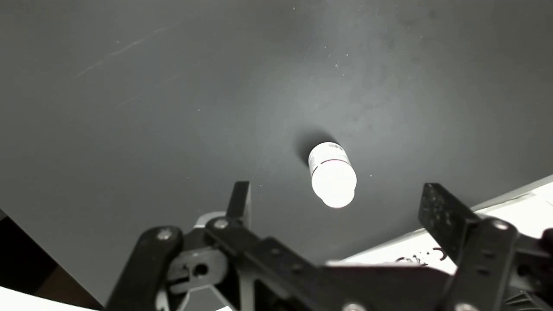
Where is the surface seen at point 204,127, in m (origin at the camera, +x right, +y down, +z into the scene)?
(-0.106, -0.043, 0.453)

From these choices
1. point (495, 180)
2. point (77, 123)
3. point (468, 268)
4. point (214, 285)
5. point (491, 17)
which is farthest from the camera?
point (495, 180)

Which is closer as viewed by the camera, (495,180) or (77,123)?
(77,123)

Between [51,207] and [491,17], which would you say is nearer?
[491,17]

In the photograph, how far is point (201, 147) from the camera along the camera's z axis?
0.466 meters

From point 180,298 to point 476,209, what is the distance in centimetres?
52.1

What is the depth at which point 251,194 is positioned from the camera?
49.7 centimetres

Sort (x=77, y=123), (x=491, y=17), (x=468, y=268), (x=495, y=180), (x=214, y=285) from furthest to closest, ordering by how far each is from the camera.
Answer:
(x=495, y=180) > (x=77, y=123) > (x=491, y=17) > (x=214, y=285) > (x=468, y=268)

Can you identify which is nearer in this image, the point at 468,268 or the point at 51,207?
the point at 468,268

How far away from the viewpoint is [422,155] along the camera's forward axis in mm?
466

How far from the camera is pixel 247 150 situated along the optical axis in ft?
1.531

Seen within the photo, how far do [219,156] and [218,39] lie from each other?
0.164 meters

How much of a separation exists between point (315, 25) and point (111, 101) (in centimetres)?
29.5

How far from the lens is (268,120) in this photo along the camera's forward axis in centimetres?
44.8

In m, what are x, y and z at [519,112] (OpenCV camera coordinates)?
(0.336, -0.063, 0.442)

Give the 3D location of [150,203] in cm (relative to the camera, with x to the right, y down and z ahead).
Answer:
(-20.5, 7.5, 50.8)

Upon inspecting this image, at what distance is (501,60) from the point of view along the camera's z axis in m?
0.414

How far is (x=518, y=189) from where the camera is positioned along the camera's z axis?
48.8 cm

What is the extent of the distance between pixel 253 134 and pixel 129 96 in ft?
0.585

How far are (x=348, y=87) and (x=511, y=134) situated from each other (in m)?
0.249

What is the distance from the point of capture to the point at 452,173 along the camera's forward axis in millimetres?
477

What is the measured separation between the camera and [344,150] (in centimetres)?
46.3

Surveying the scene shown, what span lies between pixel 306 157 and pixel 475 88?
24.7 cm
